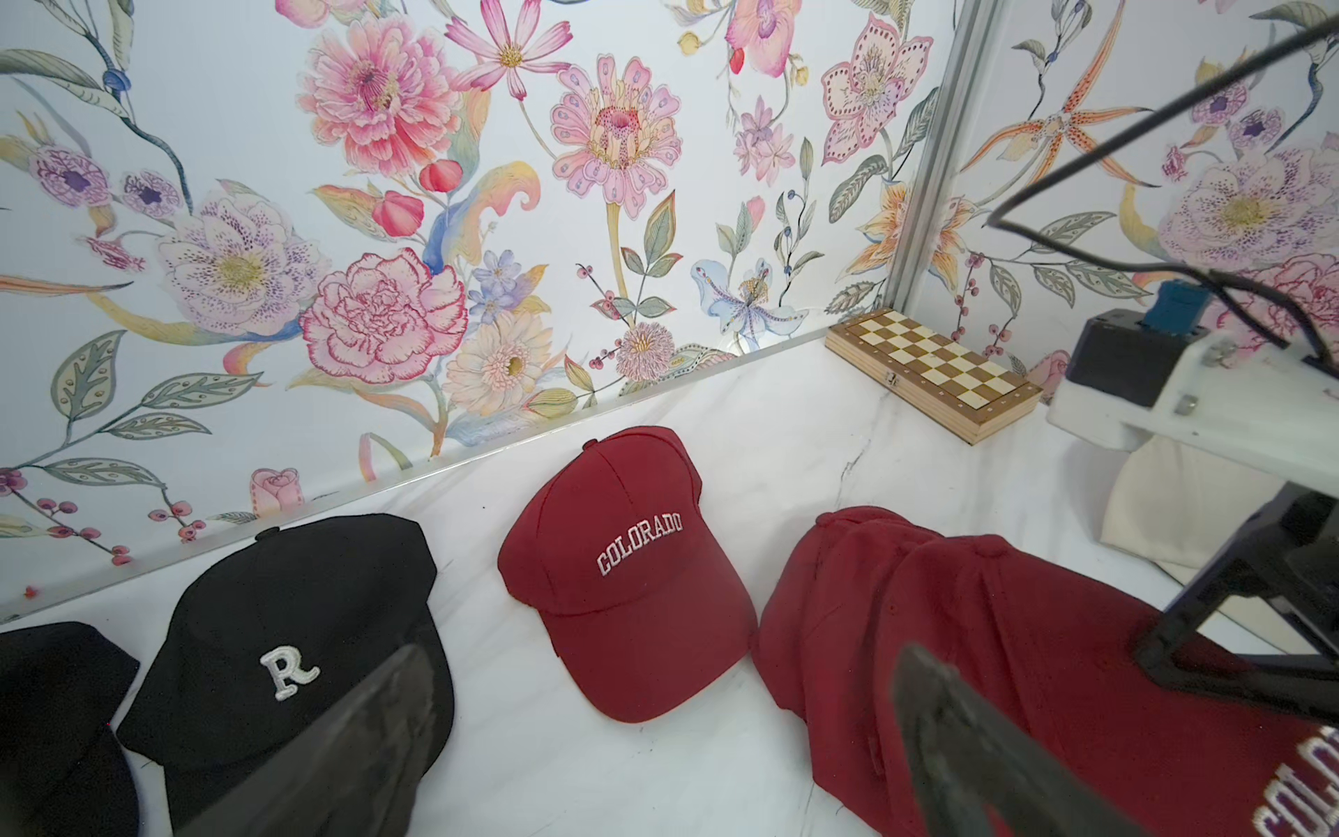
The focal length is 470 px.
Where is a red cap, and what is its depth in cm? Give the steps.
Location: (611, 556)
Opposite edges: (550, 635), (704, 523)
Size in the image = sqrt((704 - 550)^2 + (635 - 523)^2) = 190 px
True size ≈ 15.4 cm
Distance from the camera = focal length * true size / size in the image = 470 * 15.4 / 190 = 38.1 cm
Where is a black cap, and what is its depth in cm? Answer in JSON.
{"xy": [309, 605], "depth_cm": 32.7}
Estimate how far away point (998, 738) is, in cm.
6.9
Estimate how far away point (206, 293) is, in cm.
40.5
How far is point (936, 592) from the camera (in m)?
0.28
